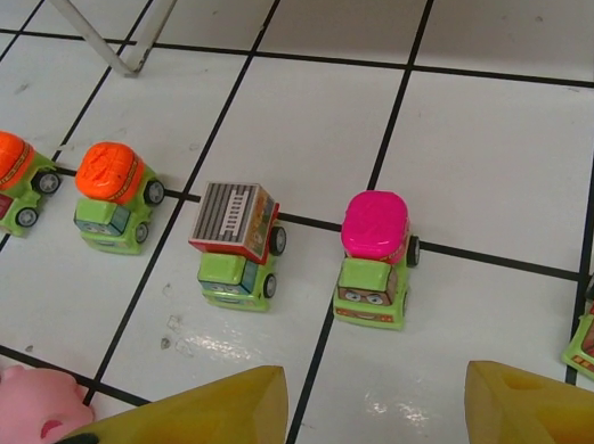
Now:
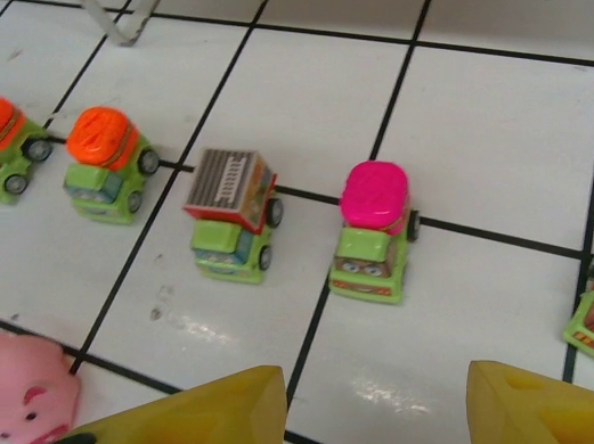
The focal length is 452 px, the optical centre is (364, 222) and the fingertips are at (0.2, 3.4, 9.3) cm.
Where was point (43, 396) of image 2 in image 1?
[59, 429]
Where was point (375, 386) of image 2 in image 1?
[379, 409]
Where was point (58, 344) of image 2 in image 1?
[72, 374]
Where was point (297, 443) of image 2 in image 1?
out of view
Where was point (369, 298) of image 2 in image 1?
[372, 325]
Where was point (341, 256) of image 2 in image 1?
[343, 286]
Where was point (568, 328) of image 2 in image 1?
[567, 351]
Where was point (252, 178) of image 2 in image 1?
[255, 211]
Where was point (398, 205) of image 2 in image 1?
[397, 235]
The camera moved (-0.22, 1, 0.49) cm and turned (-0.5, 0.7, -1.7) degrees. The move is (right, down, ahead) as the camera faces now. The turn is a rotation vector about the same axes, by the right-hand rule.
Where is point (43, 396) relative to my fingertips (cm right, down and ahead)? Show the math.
Same point in image 1: (59, 429)
Lens distortion: small
Corrected for the turn = (59, 429) rotated by (0.5, -0.7, 1.7) degrees = (46, 417)
Shift in y = 417 - 396 = 21 px
Pixels from centre = 417 - 222 = 195 px
Depth = (focal length * move down - pixels from centre * move ahead) / shift = (452 * 1 - 195 * 0.49) / 21 = (452 - 95.55) / 21 = 356.45 / 21 = 17.0 cm
Right of the camera: about -12.3 cm
Down from the camera: about 6.7 cm
From the fingertips = (right, down, depth) - fingertips = (-12.3, 6.7, 17.0) - (0.2, 3.4, 9.3) = (-12.5, 3.3, 7.7) cm
Is that point where the fingertips would close? no
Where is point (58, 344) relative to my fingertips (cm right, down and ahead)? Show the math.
Same point in image 1: (72, 374)
Lens distortion: small
Corrected for the turn = (72, 374) rotated by (0.5, -0.7, 1.7) degrees = (61, 362)
Shift in y = 362 - 344 = 18 px
Pixels from centre = 362 - 222 = 140 px
Depth = (focal length * move down - pixels from centre * move ahead) / shift = (452 * 1 - 140 * 0.49) / 18 = (452 - 68.6) / 18 = 383.4 / 18 = 21.3 cm
Right of the camera: about -14.6 cm
Down from the camera: about 5.8 cm
From the fingertips = (right, down, depth) - fingertips = (-14.6, 5.8, 21.3) - (0.2, 3.4, 9.3) = (-14.8, 2.4, 12.0) cm
Is that point where the fingertips would close? no
